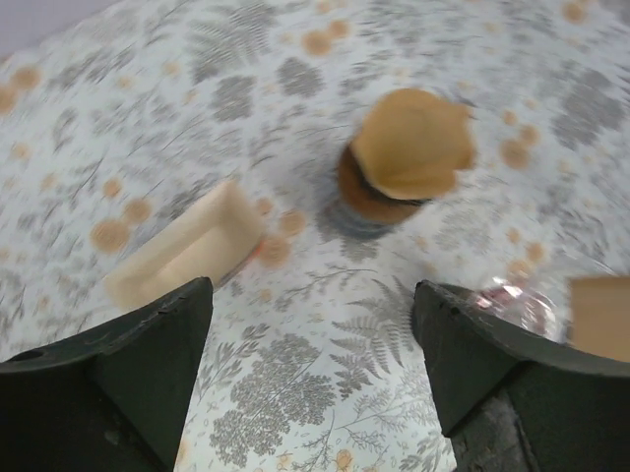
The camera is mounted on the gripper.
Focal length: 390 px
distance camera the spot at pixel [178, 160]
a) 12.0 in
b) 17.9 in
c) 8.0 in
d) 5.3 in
b) 17.9 in
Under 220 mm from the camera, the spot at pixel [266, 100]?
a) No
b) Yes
a) No
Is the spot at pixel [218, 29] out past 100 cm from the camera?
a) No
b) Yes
a) No
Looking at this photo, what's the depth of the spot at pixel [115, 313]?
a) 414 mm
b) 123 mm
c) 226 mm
a) 414 mm
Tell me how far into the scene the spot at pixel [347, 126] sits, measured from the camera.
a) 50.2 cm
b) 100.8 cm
a) 50.2 cm
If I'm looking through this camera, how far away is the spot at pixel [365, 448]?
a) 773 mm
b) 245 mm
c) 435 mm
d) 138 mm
c) 435 mm
